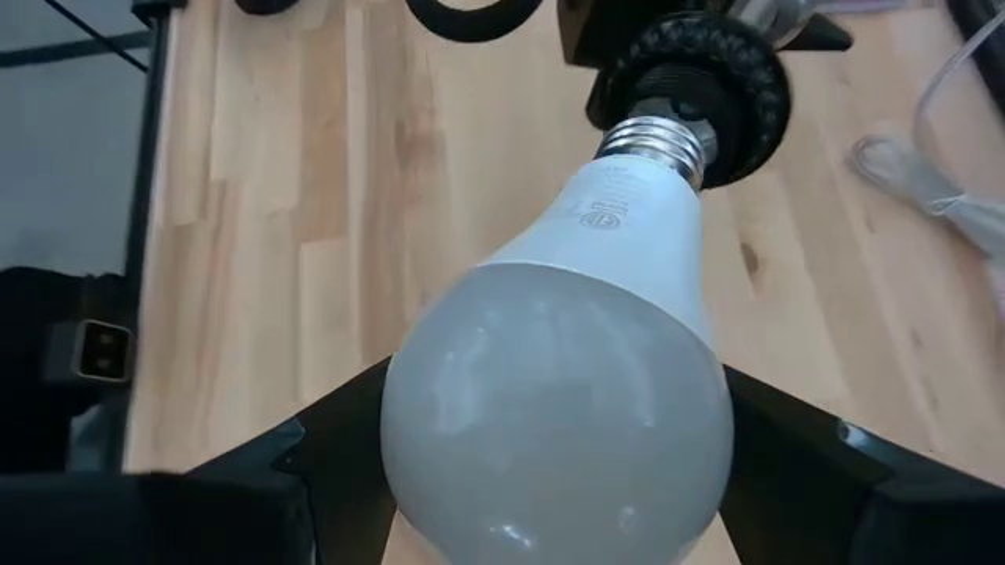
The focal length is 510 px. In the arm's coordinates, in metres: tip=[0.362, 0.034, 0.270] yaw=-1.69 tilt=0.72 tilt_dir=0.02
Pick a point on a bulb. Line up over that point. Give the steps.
Bulb: at (556, 416)
Going straight down, the gripper lands at: (553, 370)
Offset right in the image ~ 0.002 m
Offset up in the image ~ -0.014 m
Image right, in the arm's axes = (cos(yaw), sin(yaw)) = (cos(-1.69), sin(-1.69)) = (-0.119, -0.993)
Image up, in the arm's axes = (-sin(yaw), cos(yaw)) = (0.993, -0.119)
Move = offset right * image right + offset up * image up = 0.002 * (-0.119, -0.993) + (-0.014) * (0.993, -0.119) = (-0.014, 0.000) m
New position = tip + move = (0.362, 0.034) + (-0.014, 0.000) = (0.348, 0.034) m
Distance to move = sqrt((-0.014)**2 + 0.000**2) = 0.014 m
Lined up before moving (within 0.02 m)? 0.014 < 0.02, so yes
